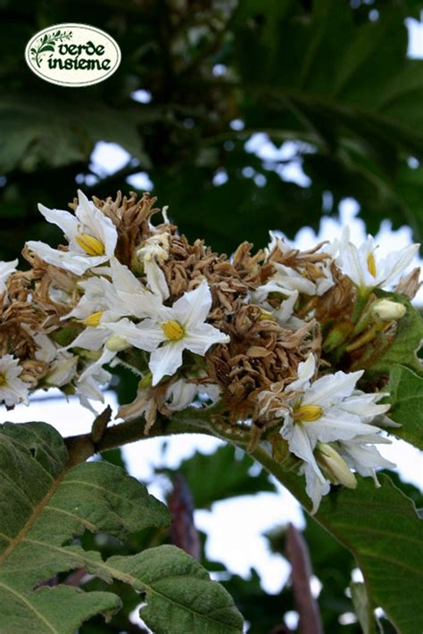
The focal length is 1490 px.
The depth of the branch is 49.6 cm.
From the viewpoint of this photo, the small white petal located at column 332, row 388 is 46.4 cm away.
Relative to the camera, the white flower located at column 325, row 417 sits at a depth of 46.4 cm.
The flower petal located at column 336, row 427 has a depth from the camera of 46.4 cm.
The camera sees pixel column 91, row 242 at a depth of 47.7 cm.
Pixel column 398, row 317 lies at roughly 49.2 cm from the camera.
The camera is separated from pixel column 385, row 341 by 49.8 cm.
